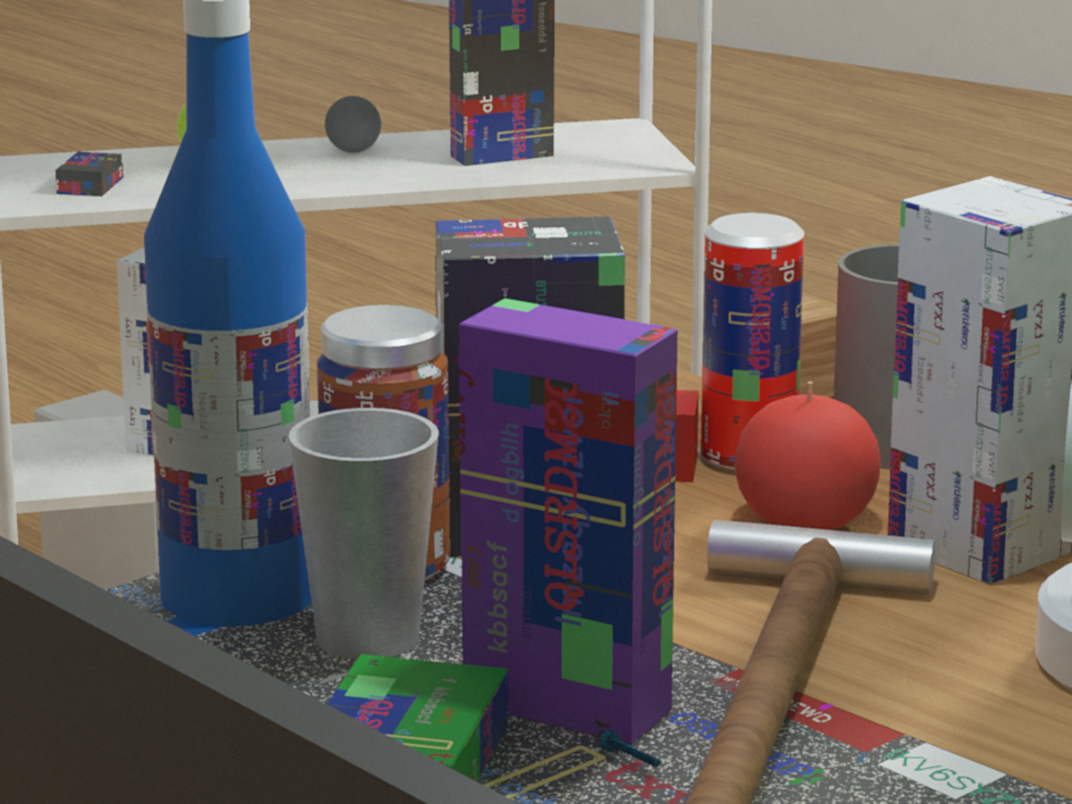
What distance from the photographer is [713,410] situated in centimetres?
167.6

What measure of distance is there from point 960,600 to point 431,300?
9.019ft

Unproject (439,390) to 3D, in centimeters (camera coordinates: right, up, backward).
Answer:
(-4.7, 0.5, -151.5)

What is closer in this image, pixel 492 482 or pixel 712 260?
pixel 492 482

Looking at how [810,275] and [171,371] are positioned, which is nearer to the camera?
[171,371]

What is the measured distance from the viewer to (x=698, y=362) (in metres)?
2.90

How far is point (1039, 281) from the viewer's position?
1.50 meters

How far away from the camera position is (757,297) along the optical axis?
1643 millimetres

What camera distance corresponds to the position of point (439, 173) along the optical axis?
2.84 metres

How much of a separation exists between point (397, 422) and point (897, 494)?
0.27 metres

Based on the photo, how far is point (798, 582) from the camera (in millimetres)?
1481

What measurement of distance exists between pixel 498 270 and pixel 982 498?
0.865 feet

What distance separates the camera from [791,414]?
1579 millimetres

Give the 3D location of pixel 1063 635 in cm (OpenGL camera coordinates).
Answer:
(24.1, -10.7, -141.8)

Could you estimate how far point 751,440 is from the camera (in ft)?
5.20

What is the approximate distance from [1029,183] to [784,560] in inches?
131.26
